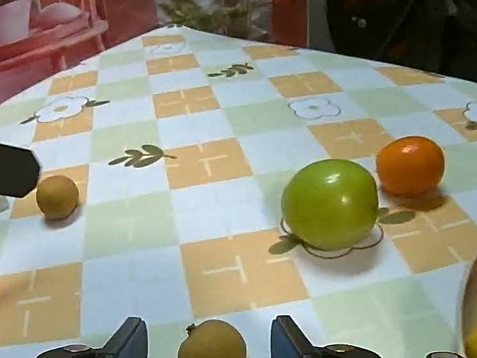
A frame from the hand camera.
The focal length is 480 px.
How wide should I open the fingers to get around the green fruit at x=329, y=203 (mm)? The true width of the green fruit at x=329, y=203 is 49 mm.
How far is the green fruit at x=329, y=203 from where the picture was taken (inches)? The green fruit at x=329, y=203 is at a depth of 8.7 in.
